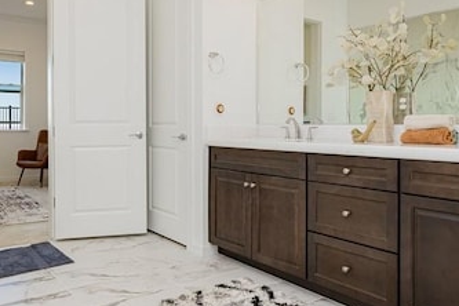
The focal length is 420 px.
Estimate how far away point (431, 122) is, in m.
2.186
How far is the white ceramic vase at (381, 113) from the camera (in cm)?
239.1
